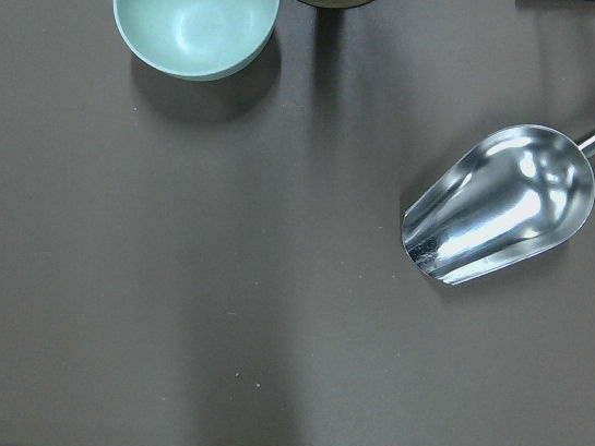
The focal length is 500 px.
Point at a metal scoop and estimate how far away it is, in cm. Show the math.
Location: (498, 204)
Endpoints: (506, 127), (553, 247)
Size in pixels = √((553 − 506)² + (247 − 127)²) = 129 px
Real size ≈ 9.9 cm
Depth = focal length × real size / size in pixels = 500 × 9.9 / 129 = 38.4 cm
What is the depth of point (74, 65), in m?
0.458
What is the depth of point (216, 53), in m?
0.441
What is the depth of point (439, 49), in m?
0.442
